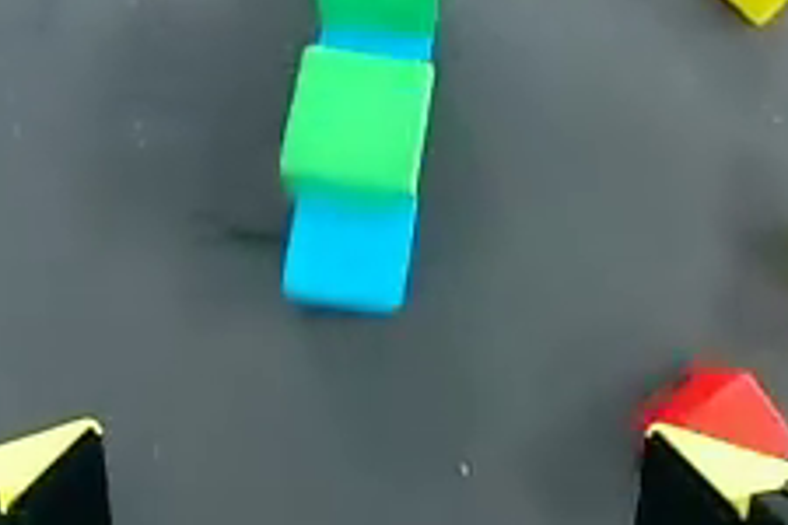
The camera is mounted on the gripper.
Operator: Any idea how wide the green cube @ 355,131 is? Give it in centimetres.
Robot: 3.0
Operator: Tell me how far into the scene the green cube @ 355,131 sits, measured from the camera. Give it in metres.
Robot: 0.160
